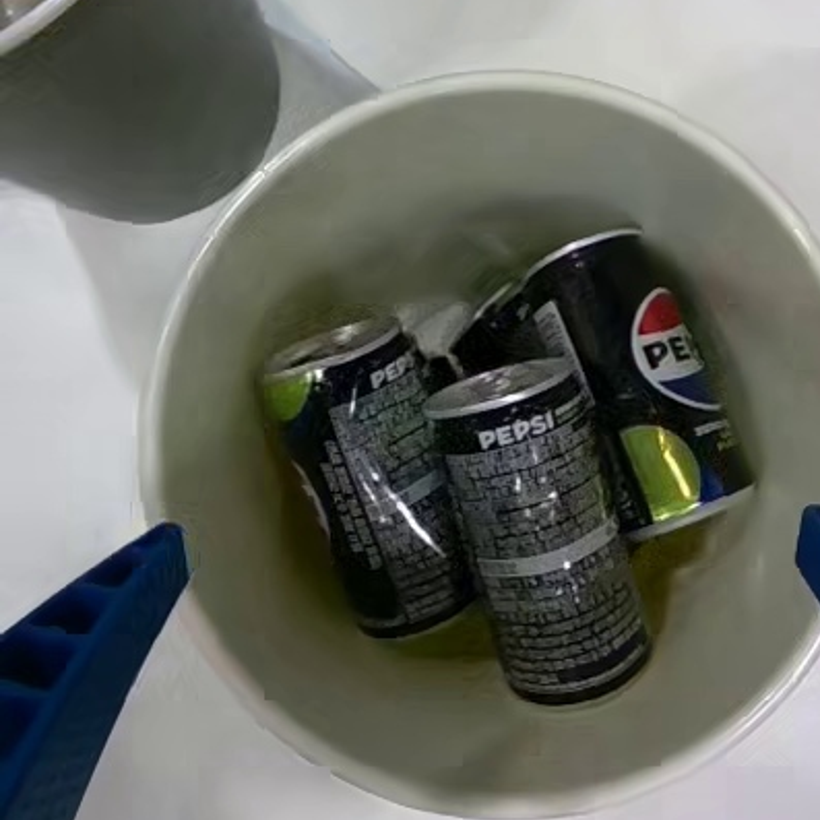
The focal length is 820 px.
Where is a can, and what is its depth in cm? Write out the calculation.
Pixel: (562, 600)
Edges: (498, 371), (593, 696)
Size in pixels = √((593 - 498)² + (696 - 371)²) = 339 px
Real size ≈ 10.6 cm
Distance from the camera = focal length × real size / size in pixels = 820 × 10.6 / 339 = 25.6 cm
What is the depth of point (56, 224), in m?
0.477
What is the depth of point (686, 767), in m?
0.208
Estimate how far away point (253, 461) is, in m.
0.280
